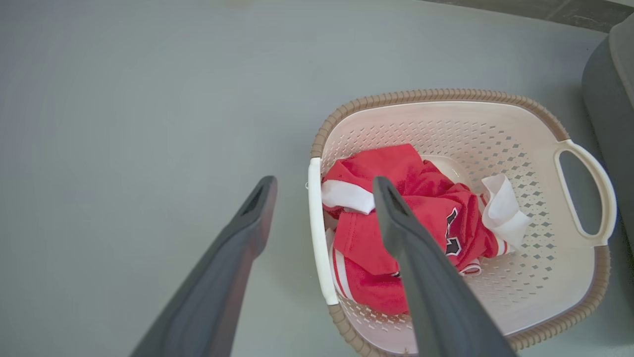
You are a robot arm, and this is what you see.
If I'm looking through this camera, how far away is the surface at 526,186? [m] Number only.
0.278
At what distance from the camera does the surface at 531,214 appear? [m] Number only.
0.274
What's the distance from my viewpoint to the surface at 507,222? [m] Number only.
0.253
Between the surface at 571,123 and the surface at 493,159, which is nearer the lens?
surface at 493,159
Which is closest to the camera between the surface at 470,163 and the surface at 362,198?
surface at 362,198
